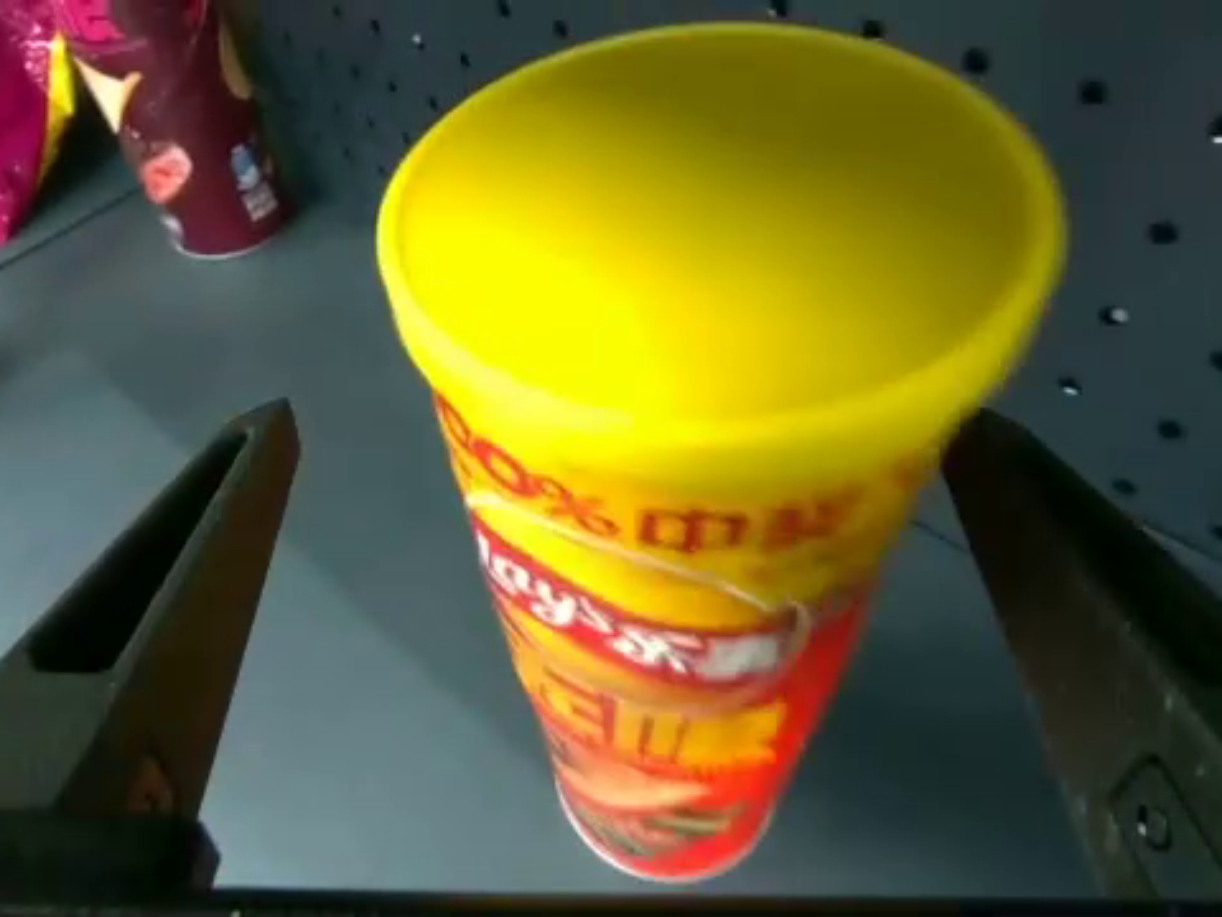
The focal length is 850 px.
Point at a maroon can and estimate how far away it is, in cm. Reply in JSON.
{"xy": [154, 49], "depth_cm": 34.2}
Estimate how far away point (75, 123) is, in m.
0.487
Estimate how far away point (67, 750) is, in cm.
7.1
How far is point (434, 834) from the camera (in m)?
0.253
